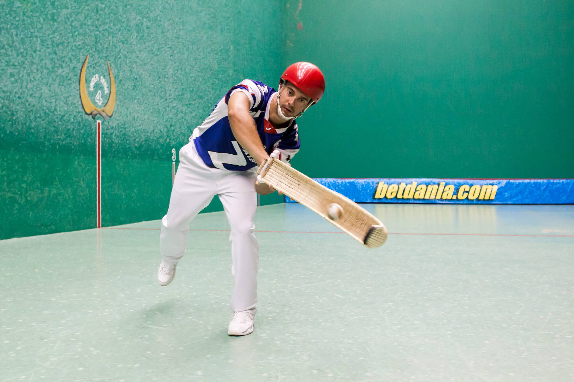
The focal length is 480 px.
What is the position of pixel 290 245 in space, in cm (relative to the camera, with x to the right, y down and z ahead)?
(2, 40, 352)

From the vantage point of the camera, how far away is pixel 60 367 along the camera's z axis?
4.10 feet

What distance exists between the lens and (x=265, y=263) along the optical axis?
2.79 meters

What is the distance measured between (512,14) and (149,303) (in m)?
9.79

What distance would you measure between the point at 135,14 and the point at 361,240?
455 centimetres

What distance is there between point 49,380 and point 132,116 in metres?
4.25

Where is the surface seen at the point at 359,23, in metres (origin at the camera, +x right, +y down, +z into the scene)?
(1.48, -3.44, 9.81)

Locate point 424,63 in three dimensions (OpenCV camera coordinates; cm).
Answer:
(274, -256, 957)

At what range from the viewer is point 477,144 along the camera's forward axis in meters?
9.40

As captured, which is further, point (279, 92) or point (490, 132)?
point (490, 132)

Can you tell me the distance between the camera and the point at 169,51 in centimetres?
563

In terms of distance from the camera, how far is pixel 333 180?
9.70 meters

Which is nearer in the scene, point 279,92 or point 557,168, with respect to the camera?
point 279,92

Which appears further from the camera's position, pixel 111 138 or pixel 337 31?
pixel 337 31

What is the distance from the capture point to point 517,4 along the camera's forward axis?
30.8ft

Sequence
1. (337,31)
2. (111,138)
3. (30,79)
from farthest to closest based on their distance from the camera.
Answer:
1. (337,31)
2. (111,138)
3. (30,79)

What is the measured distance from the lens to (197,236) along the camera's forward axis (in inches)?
160

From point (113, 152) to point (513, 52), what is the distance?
8.00 meters

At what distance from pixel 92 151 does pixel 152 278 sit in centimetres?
261

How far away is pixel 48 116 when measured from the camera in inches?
159

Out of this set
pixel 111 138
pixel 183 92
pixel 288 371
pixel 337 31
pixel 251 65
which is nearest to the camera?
pixel 288 371

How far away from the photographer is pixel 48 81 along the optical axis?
3.98m

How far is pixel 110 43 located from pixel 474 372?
4511 mm
